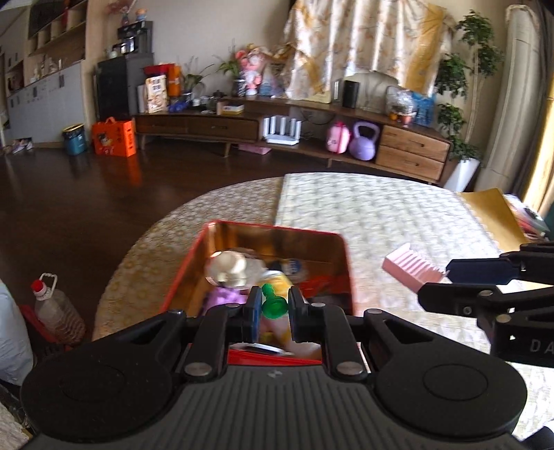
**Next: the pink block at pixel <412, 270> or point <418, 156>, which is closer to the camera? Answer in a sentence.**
Looking at the pink block at pixel <412, 270> and point <418, 156>, the camera sits closer to the pink block at pixel <412, 270>.

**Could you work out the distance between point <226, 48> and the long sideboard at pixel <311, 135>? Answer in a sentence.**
Between point <226, 48> and the long sideboard at pixel <311, 135>, the distance is 1.01 m.

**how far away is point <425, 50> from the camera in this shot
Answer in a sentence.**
In this image, the depth of point <425, 50> is roughly 1.27 m.

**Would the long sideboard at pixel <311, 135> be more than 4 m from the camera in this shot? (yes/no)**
No.

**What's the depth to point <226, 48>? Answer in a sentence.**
Point <226, 48> sits 1.69 m from the camera.

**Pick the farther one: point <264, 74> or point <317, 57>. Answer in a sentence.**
As for point <264, 74> and point <317, 57>, the farther away is point <264, 74>.

